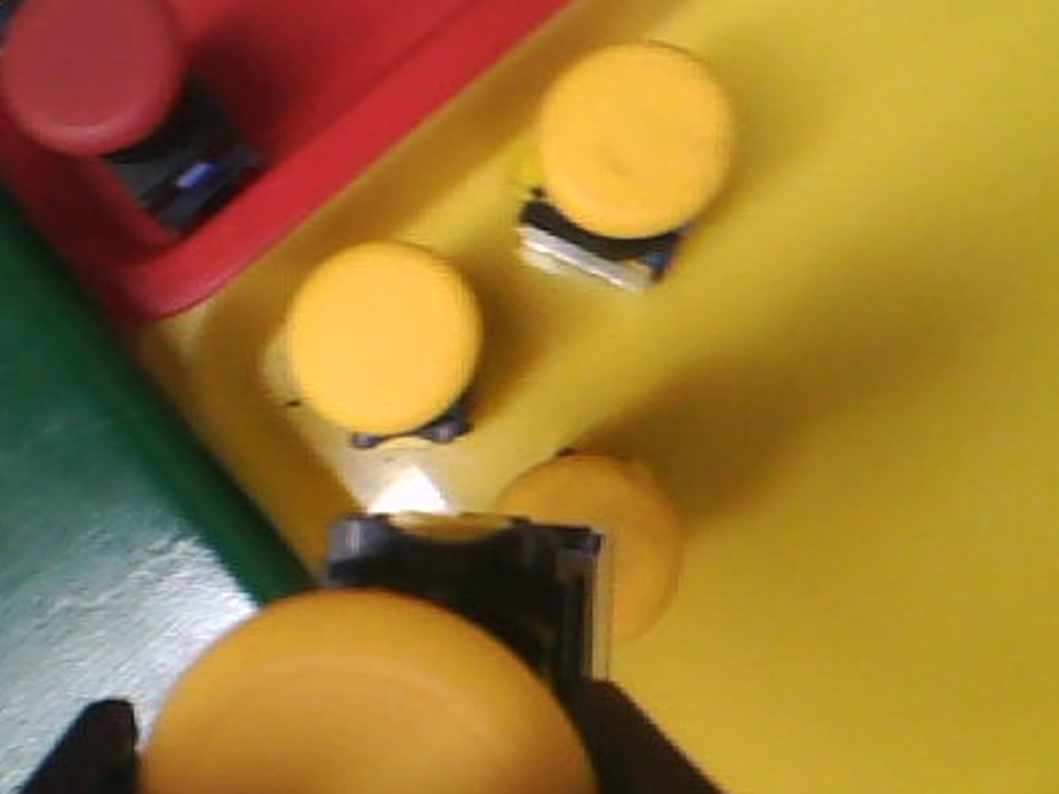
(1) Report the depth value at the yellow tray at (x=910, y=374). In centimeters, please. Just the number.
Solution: 31.7
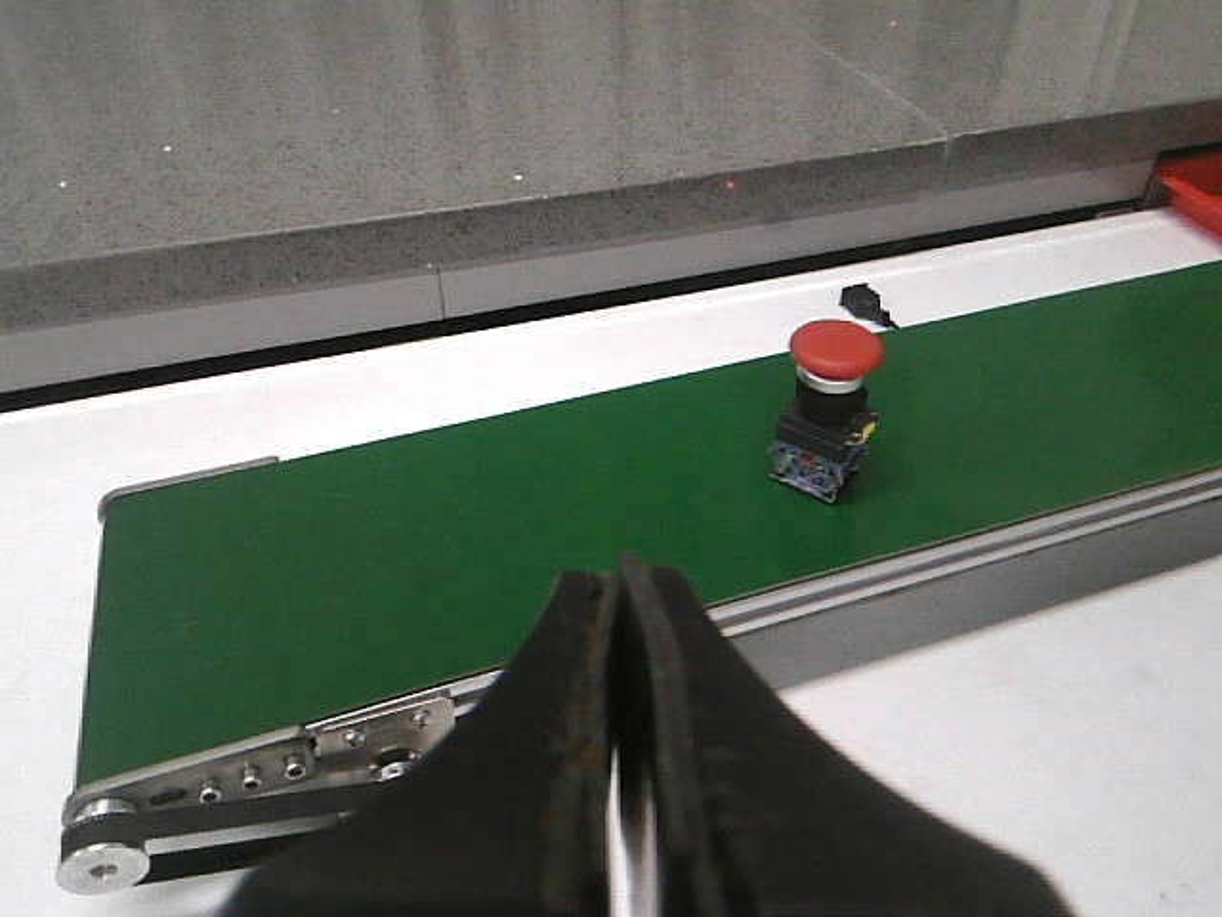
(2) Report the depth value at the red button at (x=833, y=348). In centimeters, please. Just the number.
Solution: 38.3
